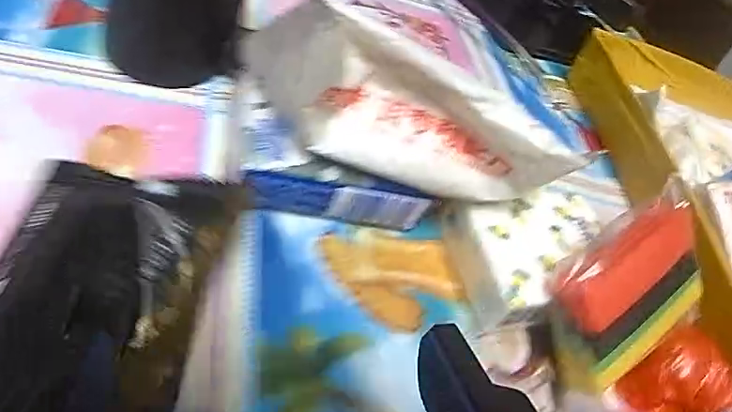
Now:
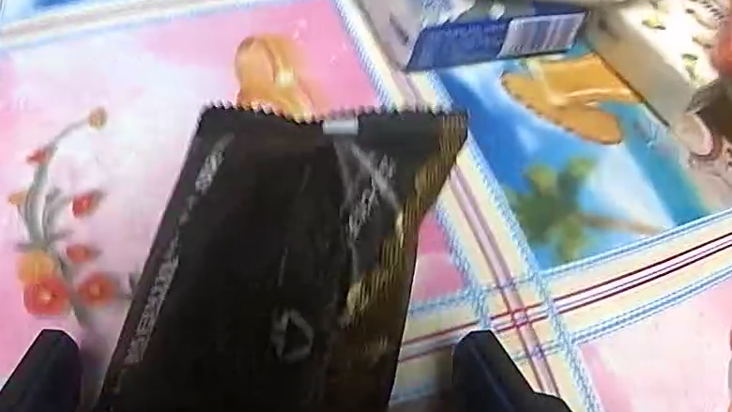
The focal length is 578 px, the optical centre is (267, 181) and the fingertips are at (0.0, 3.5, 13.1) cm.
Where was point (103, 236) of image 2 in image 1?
out of view
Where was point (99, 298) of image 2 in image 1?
out of view
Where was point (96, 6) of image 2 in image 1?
[15, 49]
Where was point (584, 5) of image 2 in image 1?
[427, 193]
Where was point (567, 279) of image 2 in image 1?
out of view
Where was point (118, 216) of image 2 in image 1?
out of view
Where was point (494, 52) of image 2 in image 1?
[320, 210]
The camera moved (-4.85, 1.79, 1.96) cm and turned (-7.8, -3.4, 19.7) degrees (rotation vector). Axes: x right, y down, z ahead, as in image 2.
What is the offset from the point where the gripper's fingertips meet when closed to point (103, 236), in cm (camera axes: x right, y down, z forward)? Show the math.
Same point in image 1: out of view, so can't triangulate
Depth by eye: about 14.9 cm
Right of the camera: about -4.4 cm
Down from the camera: about 1.5 cm
From the fingertips = (right, down, depth) - fingertips = (-4.4, 1.5, 14.9) - (0.0, 3.5, 13.1) = (-4.4, -2.0, 1.8) cm
If I closed now, would that point be between the fingertips? no
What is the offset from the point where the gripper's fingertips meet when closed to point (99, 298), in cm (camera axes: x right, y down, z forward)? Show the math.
Same point in image 1: out of view, so can't triangulate
Depth by eye: about 13.8 cm
Right of the camera: about -4.2 cm
Down from the camera: about 2.9 cm
From the fingertips = (right, down, depth) - fingertips = (-4.2, 2.9, 13.8) - (0.0, 3.5, 13.1) = (-4.2, -0.6, 0.7) cm
If I closed now, would that point be between the fingertips? maybe
